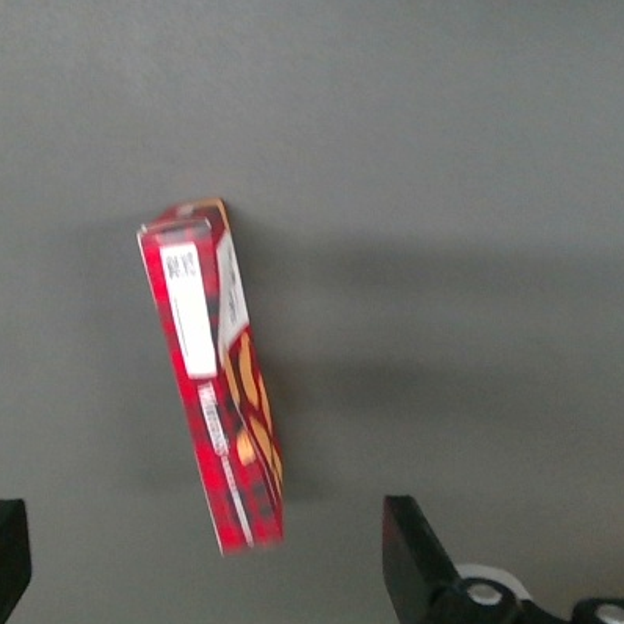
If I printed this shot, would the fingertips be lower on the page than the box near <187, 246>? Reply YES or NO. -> YES
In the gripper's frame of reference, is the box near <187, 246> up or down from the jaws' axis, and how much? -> 5.6 cm up
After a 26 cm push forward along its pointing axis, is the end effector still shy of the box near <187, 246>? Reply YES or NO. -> NO
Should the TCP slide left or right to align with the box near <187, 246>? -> Left
